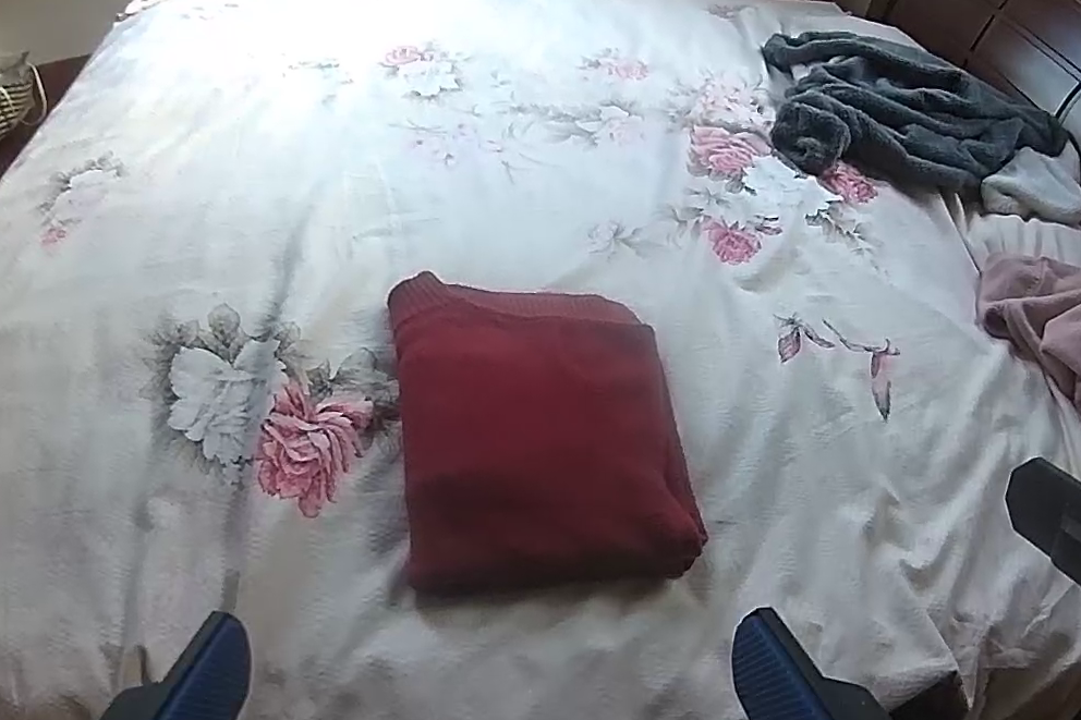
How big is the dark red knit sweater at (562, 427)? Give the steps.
Actual span ≈ 23.9 cm
Edge pixels: (400, 438), (675, 420)
Apparent span = √((675 − 400)² + (438 − 420)²) = 276 px
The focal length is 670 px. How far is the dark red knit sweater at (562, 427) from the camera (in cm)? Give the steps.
Depth = focal length × actual span / apparent span = 670 × 23.9 / 276 = 58.0 cm
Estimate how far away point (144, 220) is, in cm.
70.7
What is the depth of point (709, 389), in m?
0.626
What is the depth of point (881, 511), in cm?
55.3
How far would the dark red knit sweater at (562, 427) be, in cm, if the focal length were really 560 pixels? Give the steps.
Depth = focal length × actual span / apparent span = 560 × 23.9 / 276 = 48.5 cm
